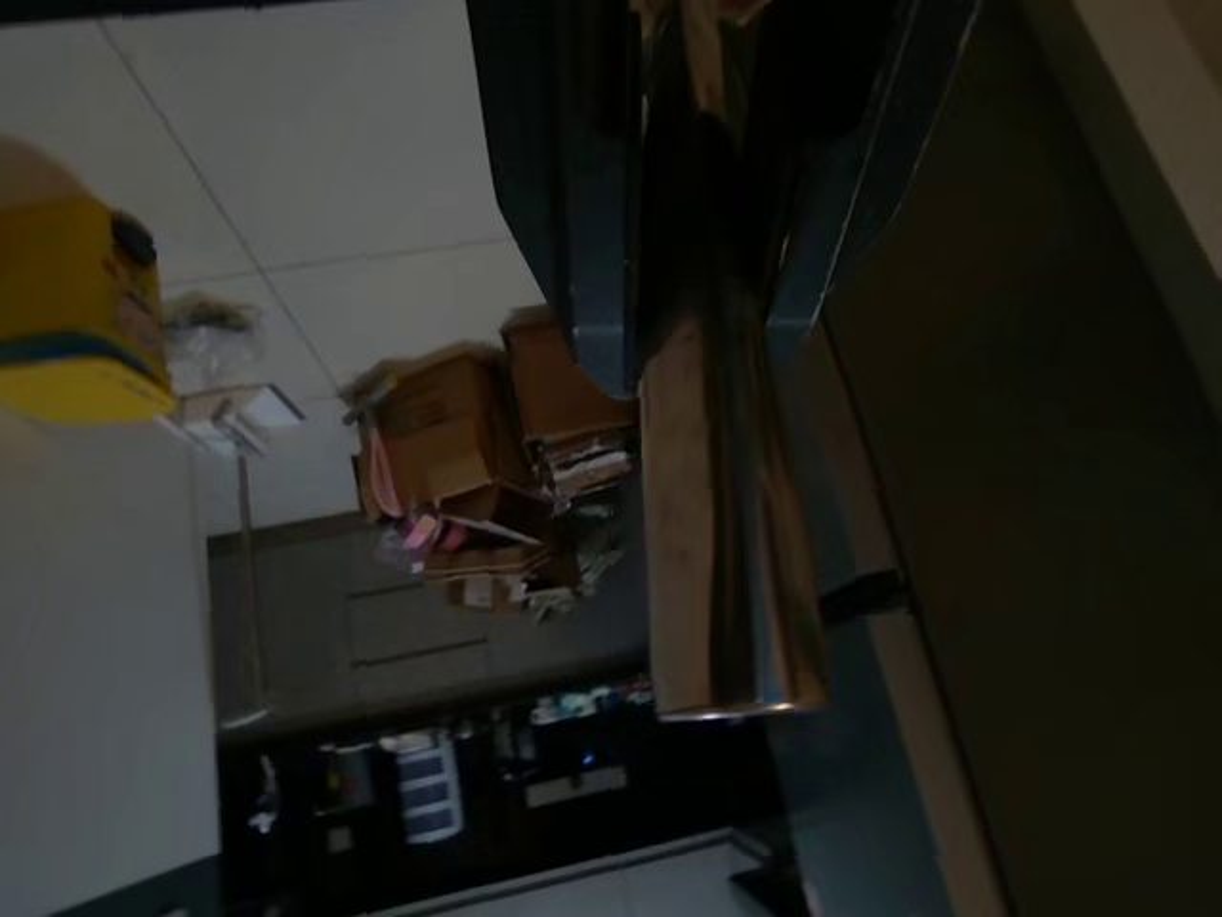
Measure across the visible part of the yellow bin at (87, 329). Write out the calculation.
Real span ≈ 29.4 cm
Edges: (87, 199), (87, 423)
Span in pixels = 423 - 199 = 224 px
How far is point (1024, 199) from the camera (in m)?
0.85
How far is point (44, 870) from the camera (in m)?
0.90
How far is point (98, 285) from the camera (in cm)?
94.2
